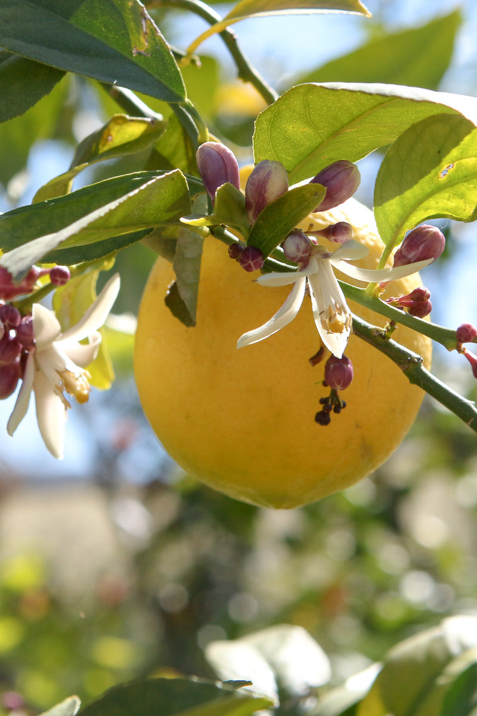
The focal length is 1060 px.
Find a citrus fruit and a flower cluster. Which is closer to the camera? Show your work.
Citrus fruit: at (268, 383), depth ≈ 25.3 cm
Flower cluster: at (319, 261), depth ≈ 22.1 cm
Comparison: 22.1 < 25.3
Closer to the camera: flower cluster
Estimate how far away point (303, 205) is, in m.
0.209
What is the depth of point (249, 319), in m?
0.251
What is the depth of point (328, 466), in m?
0.268
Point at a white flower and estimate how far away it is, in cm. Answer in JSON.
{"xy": [324, 293], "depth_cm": 22.4}
